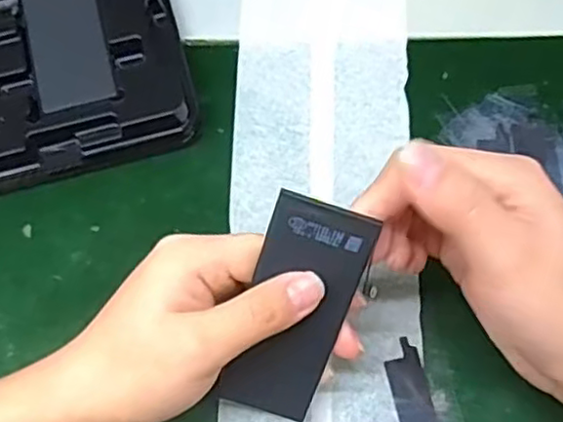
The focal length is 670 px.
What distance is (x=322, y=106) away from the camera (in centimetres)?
35.5

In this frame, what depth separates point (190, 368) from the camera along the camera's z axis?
0.234m

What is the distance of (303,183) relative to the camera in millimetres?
337

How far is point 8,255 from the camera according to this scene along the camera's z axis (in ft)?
1.079

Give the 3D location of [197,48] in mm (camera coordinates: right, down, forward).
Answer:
(-44, -84, 371)

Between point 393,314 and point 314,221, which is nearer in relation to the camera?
point 314,221

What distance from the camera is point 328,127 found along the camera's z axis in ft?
1.147

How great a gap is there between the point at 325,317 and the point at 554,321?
0.278 feet

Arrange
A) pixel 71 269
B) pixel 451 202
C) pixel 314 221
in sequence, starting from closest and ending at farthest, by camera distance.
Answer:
pixel 451 202 → pixel 314 221 → pixel 71 269

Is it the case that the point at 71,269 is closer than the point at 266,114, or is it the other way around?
the point at 71,269

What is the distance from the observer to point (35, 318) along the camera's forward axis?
12.26 inches

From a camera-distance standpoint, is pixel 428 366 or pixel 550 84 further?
pixel 550 84

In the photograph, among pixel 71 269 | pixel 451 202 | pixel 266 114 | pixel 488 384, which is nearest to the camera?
pixel 451 202

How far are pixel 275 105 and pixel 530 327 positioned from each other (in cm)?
18.6

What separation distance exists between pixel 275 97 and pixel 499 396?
186 mm

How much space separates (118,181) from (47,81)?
2.33 inches

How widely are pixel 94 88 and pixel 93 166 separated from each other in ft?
0.122

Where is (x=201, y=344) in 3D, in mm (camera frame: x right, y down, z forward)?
(-28, 47, 233)

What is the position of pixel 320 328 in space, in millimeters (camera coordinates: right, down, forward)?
(16, 47, 260)

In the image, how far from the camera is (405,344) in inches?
11.75

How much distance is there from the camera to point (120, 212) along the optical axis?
0.333m

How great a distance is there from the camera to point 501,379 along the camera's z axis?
0.289 m

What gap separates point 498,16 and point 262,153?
149 mm
